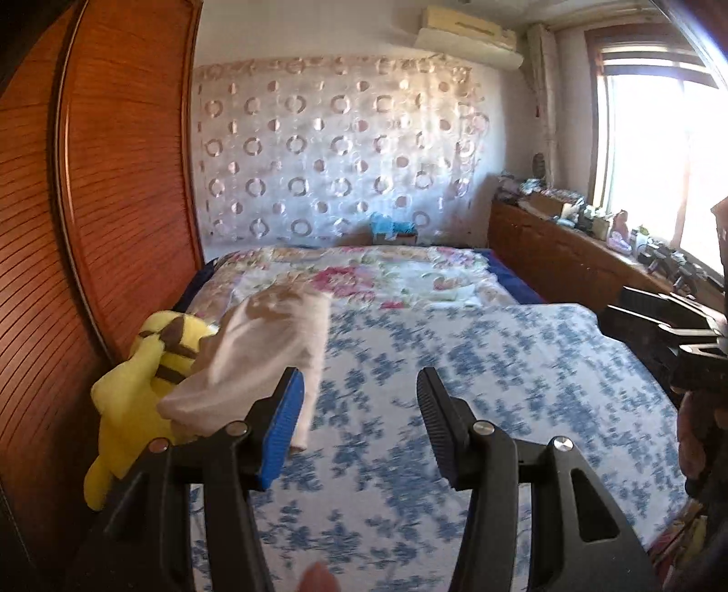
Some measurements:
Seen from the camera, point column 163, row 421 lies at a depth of 0.308 m.
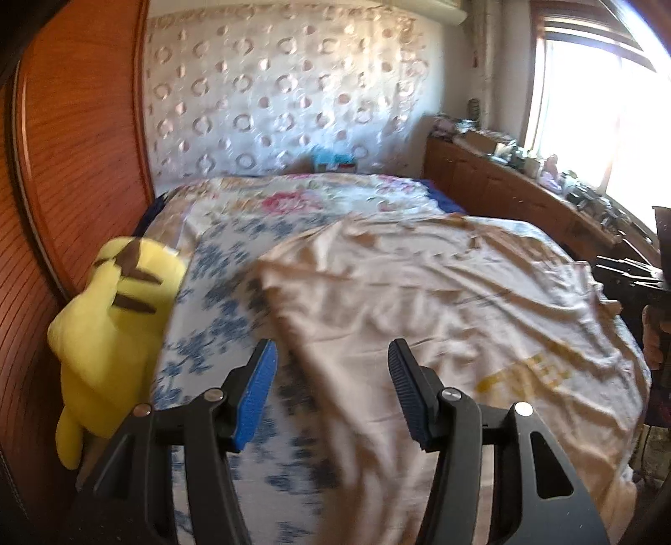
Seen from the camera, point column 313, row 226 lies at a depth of 0.352 m.
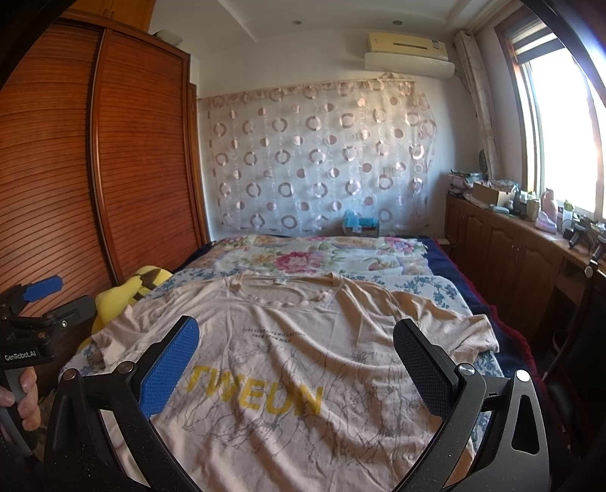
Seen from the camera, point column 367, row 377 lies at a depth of 0.237 m.
